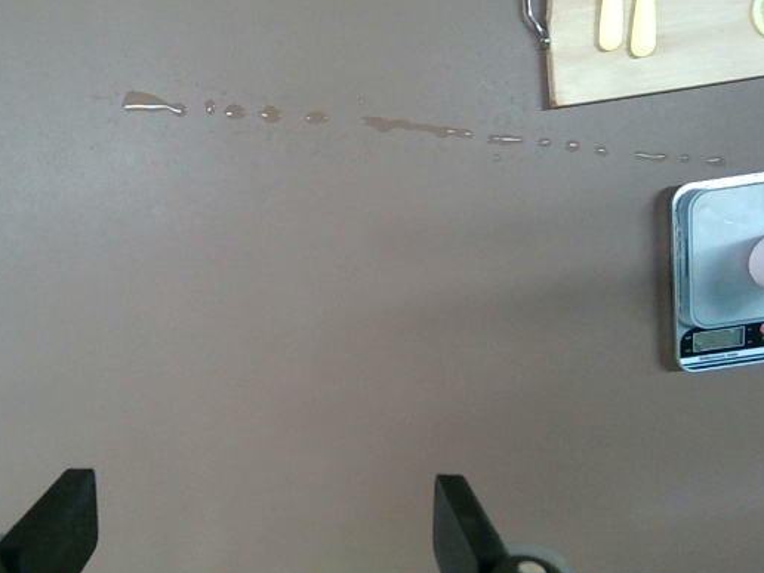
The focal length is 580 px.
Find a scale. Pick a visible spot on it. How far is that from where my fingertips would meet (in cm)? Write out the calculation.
Where the fingertips would meet: pixel (266, 506), depth ≈ 16.4 cm
Scale: pixel (720, 215), depth ≈ 56.6 cm
Ahead = object depth - fingertip depth = 56.6 - 16.4 = 40.2 cm
Right of the fingertips ≈ 42.6 cm
Down from the fingertips ≈ -13.6 cm
Total distance = √(ahead² + right² + down²) = √(40.2² + 42.6² + (-13.6)²) = 60.1 cm
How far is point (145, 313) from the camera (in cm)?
62.3
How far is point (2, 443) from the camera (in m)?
0.651
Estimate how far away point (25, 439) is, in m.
0.650
